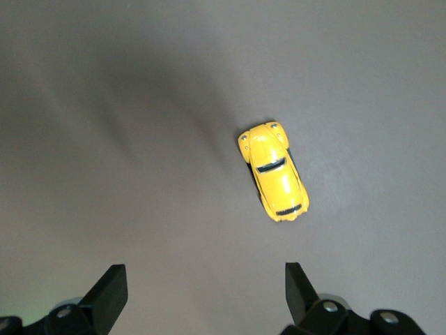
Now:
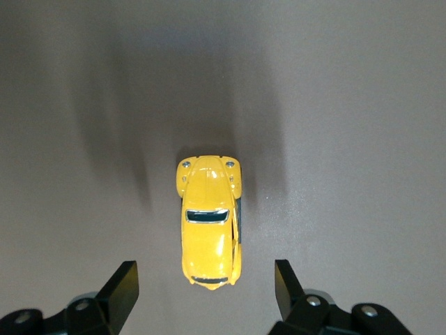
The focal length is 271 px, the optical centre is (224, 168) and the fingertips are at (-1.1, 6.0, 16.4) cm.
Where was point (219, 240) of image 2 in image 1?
[284, 179]
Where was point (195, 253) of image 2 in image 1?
[272, 195]
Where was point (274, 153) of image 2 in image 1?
[301, 107]
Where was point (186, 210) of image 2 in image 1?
[256, 167]
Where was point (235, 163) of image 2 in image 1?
[277, 124]
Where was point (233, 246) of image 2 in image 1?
[297, 180]
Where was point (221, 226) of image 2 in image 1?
[283, 169]
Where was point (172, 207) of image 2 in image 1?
[243, 173]
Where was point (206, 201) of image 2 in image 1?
[267, 156]
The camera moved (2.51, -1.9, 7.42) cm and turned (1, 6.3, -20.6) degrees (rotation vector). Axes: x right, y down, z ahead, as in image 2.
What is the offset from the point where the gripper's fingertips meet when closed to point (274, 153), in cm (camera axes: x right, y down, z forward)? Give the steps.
Same point in image 1: (301, 107)
Lens distortion: small
With the camera's turn undone = (301, 107) rotated by (-1, -6.3, 20.6) degrees = (285, 138)
Parallax in y = 138 - 153 = -15 px
Pixels from centre = 138 - 168 = -30 px
Depth = (focal length * move down - pixels from centre * move ahead) / parallax = (271 * (-1.9) - (-30) * 7.42) / (-15) = (-514.9 - (-222.6)) / (-15) = -292.3 / (-15) = 19.5 cm
Right of the camera = (x - centre x) * depth / focal length = (274 - 224) * 19.5 / 271 = 3.6 cm
Down from the camera = (y - centre y) * depth / focal length = (153 - 168) * 19.5 / 271 = -1.1 cm
From the fingertips = (right, down, depth) - fingertips = (3.6, -1.1, 19.5) - (-1.1, 6.0, 16.4) = (4.7, -7.1, 3.1) cm
Between the fingers? no
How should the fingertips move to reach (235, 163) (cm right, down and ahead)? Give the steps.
Same point in image 1: (277, 124)
Lens distortion: small
With the camera's turn undone = (277, 124) rotated by (-1, -6.3, 20.6) degrees = (258, 145)
Parallax in x = 258 - 235 = 23 px
Pixels from centre = 258 - 224 = 34 px
Depth = (focal length * move right - pixels from centre * move ahead) / parallax = (271 * 2.51 - 34 * 7.42) / 23 = (680.21 - 252.28) / 23 = 427.93 / 23 = 18.6 cm
Right of the camera = (x - centre x) * depth / focal length = (235 - 224) * 18.6 / 271 = 0.8 cm
Down from the camera = (y - centre y) * depth / focal length = (163 - 168) * 18.6 / 271 = -0.3 cm
From the fingertips = (right, down, depth) - fingertips = (0.8, -0.3, 18.6) - (-1.1, 6.0, 16.4) = (1.9, -6.3, 2.2) cm
Between the fingers? no
